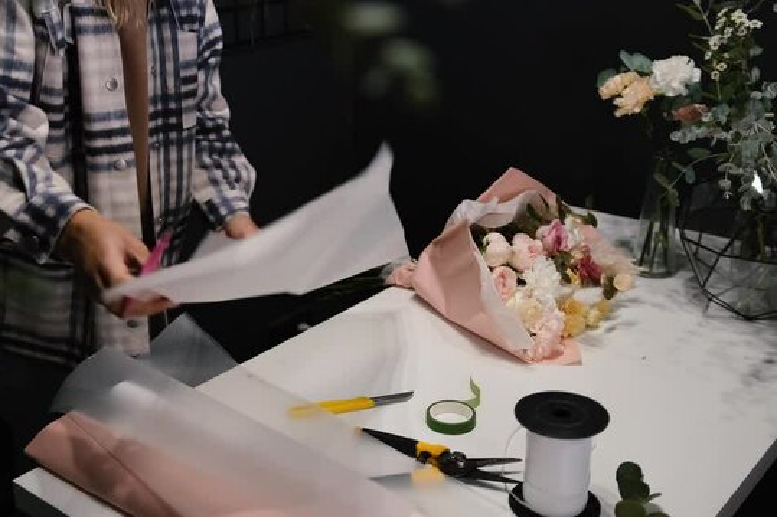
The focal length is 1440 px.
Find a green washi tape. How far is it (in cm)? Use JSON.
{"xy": [454, 414], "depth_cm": 183.3}
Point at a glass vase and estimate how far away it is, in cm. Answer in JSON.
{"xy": [656, 228], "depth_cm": 224.6}
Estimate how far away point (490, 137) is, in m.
2.798
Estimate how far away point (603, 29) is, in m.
2.543
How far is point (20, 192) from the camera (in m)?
1.695
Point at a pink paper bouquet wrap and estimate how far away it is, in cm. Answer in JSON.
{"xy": [472, 275], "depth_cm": 205.3}
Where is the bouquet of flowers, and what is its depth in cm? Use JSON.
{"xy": [522, 270], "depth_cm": 208.9}
